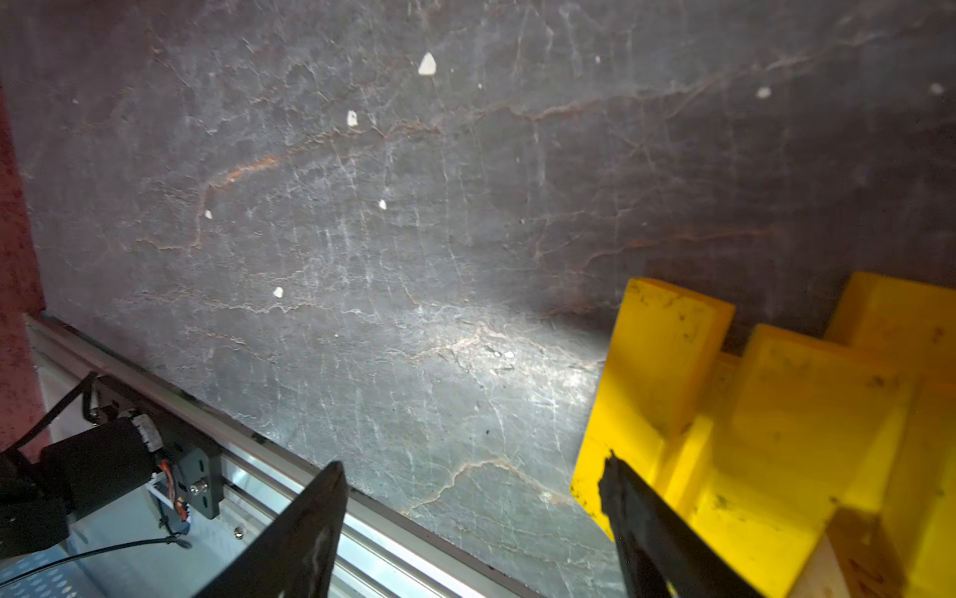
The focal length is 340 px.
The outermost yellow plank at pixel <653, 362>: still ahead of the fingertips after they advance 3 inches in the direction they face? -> No
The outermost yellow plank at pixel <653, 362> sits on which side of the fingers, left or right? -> Right
